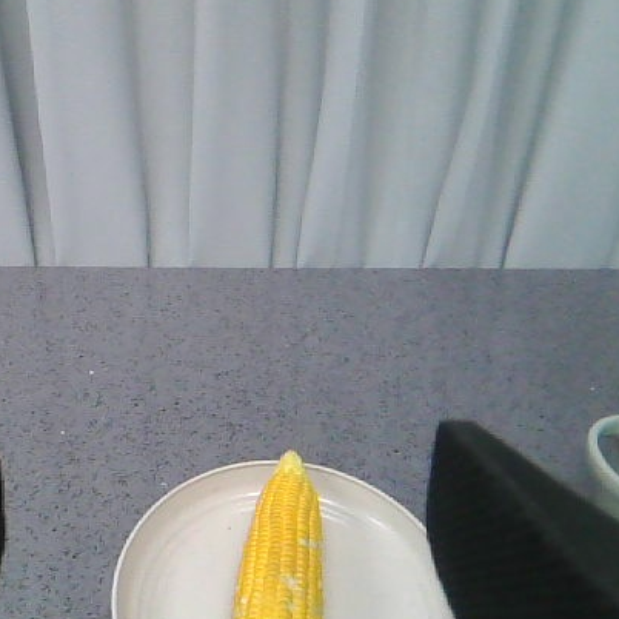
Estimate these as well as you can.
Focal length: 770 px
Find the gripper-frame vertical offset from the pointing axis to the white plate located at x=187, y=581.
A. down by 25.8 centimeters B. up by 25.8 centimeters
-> A
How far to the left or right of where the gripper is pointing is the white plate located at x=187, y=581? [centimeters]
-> Left by 1.1 centimeters.
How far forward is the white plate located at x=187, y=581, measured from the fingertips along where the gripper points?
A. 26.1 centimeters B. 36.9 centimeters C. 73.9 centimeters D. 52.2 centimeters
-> A
